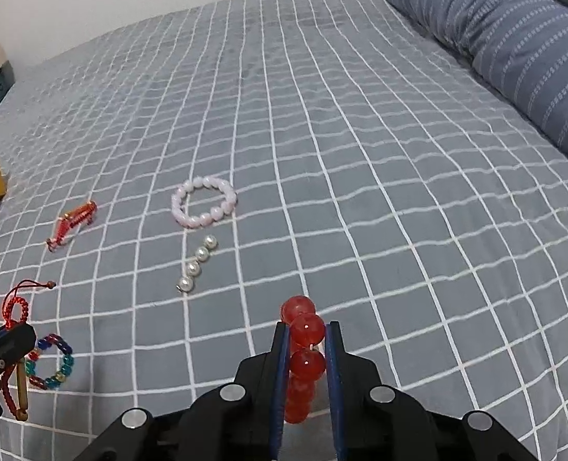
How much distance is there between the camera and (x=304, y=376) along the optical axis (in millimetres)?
106

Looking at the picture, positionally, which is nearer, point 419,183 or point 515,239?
point 515,239

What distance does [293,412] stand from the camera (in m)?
0.116

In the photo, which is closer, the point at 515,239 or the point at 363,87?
the point at 515,239

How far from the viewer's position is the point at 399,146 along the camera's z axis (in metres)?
0.339

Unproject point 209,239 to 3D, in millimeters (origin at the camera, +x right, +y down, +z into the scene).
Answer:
(-64, 7, 271)

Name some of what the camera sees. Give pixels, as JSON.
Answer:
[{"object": "red bead bracelet", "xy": [305, 331]}]

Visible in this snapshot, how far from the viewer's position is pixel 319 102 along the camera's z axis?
0.436 m

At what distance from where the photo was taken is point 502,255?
235 mm

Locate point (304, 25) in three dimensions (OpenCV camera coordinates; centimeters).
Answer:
(4.3, -54.7, 71.6)

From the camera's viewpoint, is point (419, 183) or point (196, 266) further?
point (419, 183)

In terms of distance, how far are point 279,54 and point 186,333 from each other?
58.5cm

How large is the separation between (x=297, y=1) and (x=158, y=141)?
2.285 feet

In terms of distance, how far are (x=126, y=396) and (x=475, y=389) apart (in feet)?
0.845

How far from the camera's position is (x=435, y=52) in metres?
0.577

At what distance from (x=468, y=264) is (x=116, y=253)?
1.069 ft

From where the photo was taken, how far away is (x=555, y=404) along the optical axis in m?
0.149

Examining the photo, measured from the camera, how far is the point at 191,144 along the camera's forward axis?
39.5 cm
